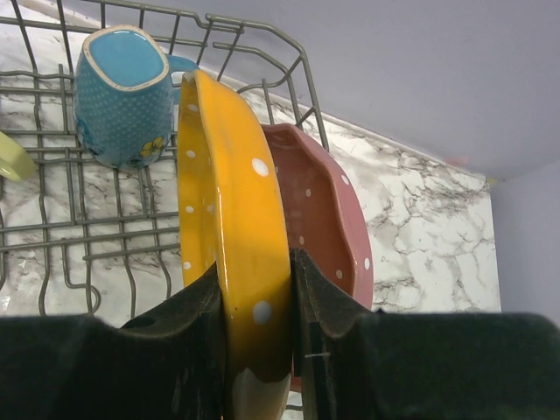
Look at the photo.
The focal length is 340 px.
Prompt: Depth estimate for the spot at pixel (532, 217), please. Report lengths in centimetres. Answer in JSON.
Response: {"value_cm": 53.1}

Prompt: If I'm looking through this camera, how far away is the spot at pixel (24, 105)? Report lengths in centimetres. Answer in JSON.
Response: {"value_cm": 30.3}

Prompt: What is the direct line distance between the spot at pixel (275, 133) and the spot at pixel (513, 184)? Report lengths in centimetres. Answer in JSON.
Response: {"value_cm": 51.5}

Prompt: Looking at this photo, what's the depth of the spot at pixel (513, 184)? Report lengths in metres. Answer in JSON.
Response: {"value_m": 0.571}

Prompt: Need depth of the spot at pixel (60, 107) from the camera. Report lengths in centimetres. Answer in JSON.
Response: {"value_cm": 31.5}

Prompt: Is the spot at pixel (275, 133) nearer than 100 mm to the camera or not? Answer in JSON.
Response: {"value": false}

